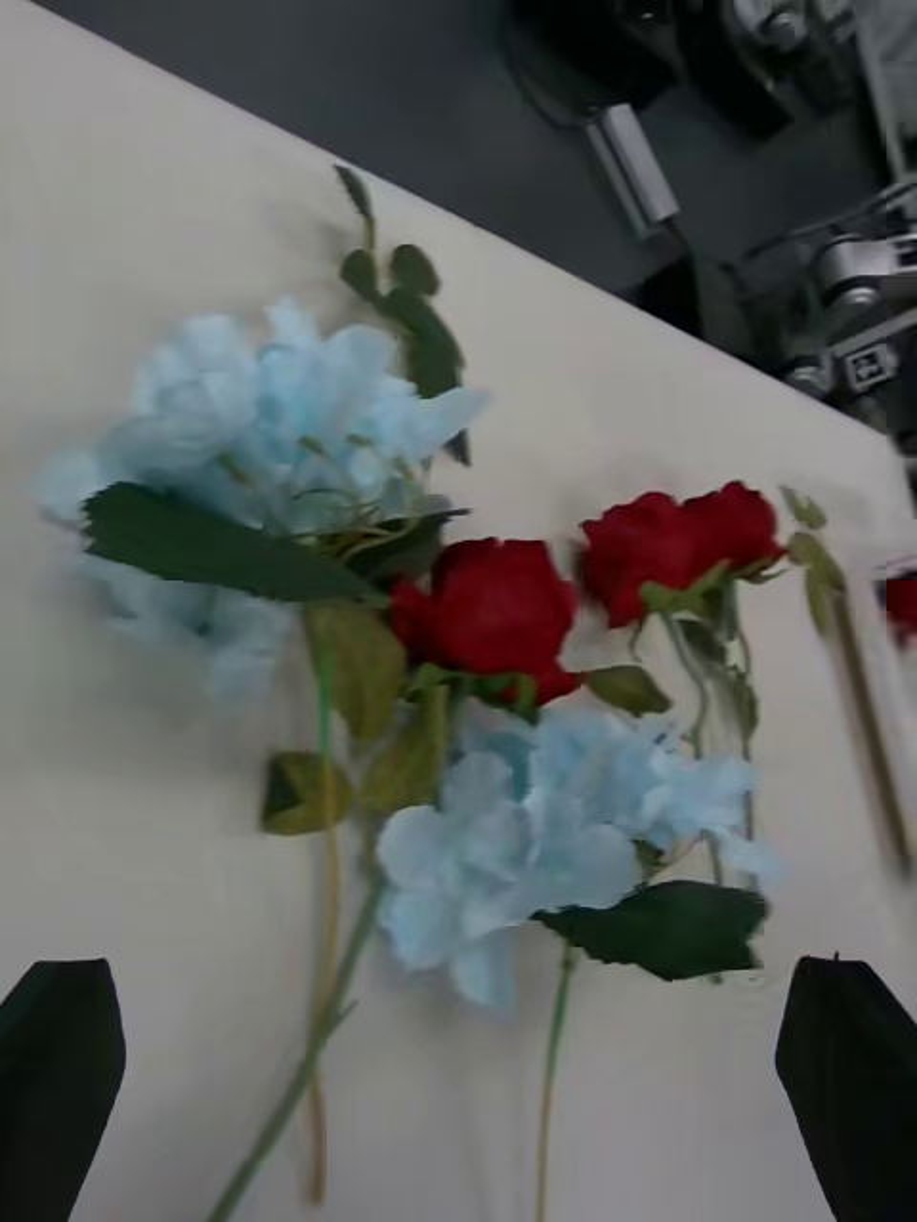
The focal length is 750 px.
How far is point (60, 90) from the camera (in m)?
0.30
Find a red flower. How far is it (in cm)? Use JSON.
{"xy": [491, 608], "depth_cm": 30.7}
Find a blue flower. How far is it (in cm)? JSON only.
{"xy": [287, 409], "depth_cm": 23.7}
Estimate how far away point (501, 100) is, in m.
2.05
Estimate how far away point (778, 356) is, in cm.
226.9
